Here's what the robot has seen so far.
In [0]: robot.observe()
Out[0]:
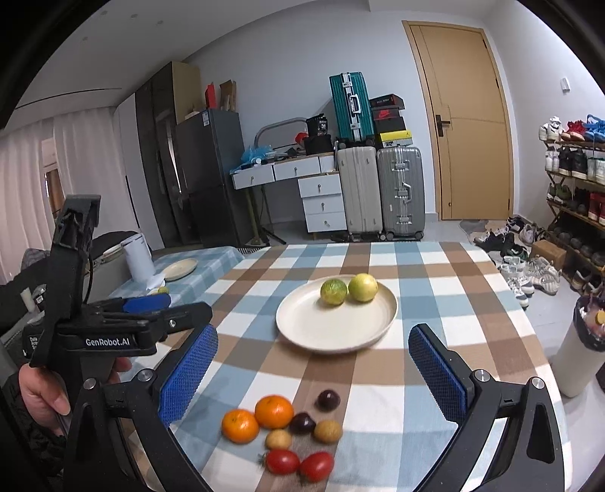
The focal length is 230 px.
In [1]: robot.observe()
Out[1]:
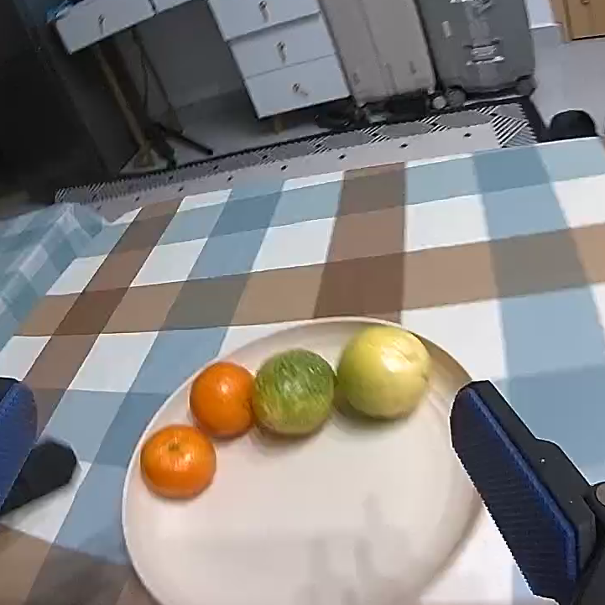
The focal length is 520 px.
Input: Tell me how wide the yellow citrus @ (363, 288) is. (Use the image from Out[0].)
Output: 5.1 cm
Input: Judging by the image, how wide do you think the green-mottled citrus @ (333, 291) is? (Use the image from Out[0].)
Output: 4.8 cm
